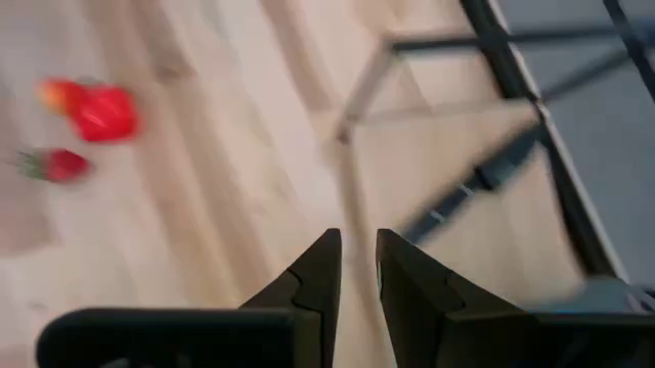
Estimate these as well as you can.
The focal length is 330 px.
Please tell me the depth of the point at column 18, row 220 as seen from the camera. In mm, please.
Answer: 306 mm.
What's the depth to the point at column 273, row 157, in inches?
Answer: 13.6 in.
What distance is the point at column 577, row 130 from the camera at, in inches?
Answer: 17.9 in.
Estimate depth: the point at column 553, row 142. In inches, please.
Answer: 14.7 in.
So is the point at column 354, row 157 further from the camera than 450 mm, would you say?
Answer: No.
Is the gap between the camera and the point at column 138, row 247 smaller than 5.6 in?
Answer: No.
